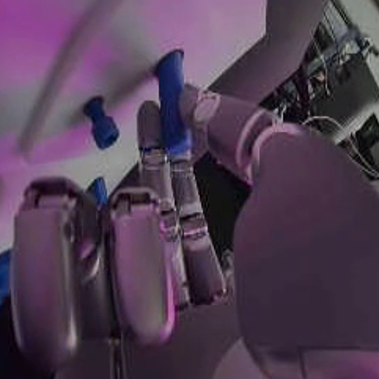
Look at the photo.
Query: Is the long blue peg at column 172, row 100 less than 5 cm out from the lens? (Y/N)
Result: N
